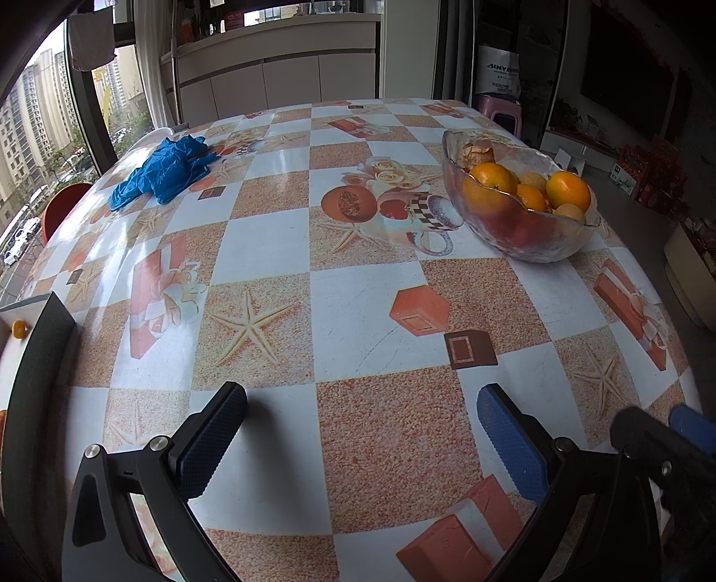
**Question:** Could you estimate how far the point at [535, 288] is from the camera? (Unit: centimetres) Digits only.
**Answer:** 14.9

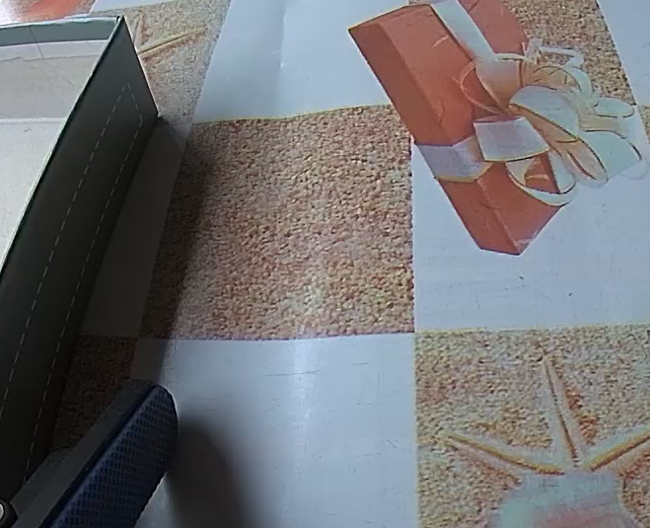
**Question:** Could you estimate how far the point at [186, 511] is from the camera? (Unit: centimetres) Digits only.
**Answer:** 11.2

